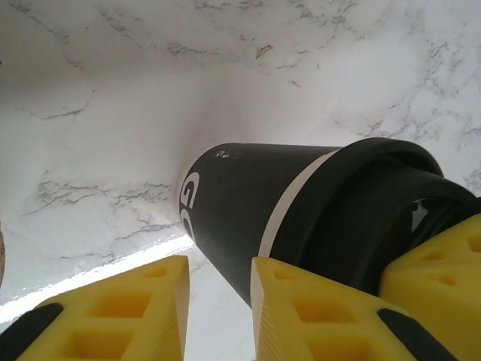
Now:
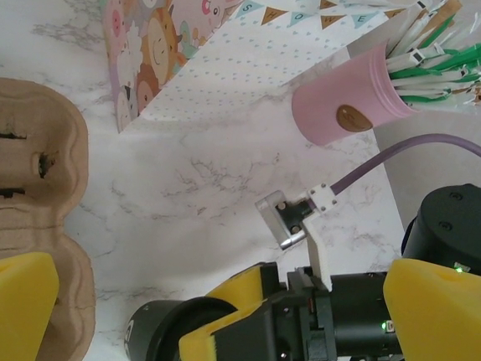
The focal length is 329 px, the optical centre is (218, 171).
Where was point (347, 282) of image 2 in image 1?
moved
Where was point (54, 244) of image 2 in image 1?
out of view
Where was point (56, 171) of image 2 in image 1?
out of view
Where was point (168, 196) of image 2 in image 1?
[206, 7]
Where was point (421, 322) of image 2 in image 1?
on the gripper
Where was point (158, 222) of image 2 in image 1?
[182, 59]
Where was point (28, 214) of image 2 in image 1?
out of view
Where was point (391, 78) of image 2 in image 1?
out of view
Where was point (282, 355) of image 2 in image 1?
out of view
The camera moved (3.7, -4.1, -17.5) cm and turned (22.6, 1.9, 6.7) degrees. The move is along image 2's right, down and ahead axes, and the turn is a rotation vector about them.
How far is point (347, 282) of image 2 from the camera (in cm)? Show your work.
In image 1: it moved, so can't triangulate
Estimated depth ≈ 23.2 cm
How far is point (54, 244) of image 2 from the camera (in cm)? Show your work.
In image 1: out of view, so can't triangulate
Estimated depth ≈ 23.2 cm
